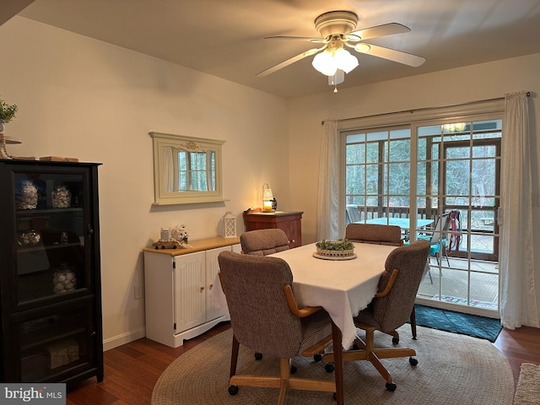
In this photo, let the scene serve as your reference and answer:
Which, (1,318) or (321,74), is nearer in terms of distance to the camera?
(1,318)

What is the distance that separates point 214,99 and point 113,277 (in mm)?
2095

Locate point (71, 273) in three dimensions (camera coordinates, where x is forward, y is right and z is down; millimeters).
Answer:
(2477, -1334, 479)

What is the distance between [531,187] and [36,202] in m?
4.02

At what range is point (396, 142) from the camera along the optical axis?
171 inches

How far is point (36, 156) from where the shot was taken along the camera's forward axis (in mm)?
2637

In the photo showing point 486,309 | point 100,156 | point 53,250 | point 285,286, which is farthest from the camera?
point 486,309

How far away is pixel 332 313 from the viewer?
2.05 m

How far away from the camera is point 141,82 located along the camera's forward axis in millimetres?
3291

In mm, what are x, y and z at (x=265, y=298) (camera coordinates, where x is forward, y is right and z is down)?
(2016, -25, 523)

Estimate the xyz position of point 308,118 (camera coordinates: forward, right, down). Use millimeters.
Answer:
(4902, 510, -1115)

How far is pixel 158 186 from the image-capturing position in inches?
134

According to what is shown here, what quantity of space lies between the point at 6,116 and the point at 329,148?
336cm

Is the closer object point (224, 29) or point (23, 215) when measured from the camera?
point (23, 215)

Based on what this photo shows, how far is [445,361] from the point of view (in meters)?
2.78

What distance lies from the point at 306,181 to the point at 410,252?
9.18ft

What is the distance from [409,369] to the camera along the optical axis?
2.65m

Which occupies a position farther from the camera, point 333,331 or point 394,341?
point 394,341

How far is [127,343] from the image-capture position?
3.19 metres

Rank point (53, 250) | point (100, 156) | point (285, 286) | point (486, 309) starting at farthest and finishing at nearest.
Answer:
point (486, 309) > point (100, 156) > point (53, 250) > point (285, 286)

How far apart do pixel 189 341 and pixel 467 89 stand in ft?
11.9

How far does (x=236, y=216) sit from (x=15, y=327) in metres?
2.49

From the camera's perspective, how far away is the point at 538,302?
11.3 feet
